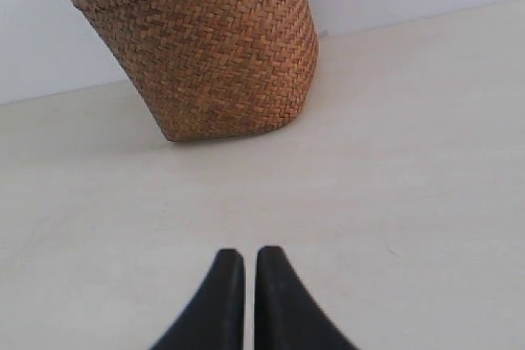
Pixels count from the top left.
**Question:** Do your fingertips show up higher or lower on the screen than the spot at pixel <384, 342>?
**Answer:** In the image, the fingertips appear higher than the spot at pixel <384, 342>.

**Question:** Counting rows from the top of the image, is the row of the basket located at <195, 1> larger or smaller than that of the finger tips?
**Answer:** The row number is smaller for the basket located at <195, 1>.

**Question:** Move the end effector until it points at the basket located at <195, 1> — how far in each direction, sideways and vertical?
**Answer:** Roughly 4.2 cm left and 3.5 cm up.

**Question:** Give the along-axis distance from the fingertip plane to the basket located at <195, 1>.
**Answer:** Approximately 34.8 cm.

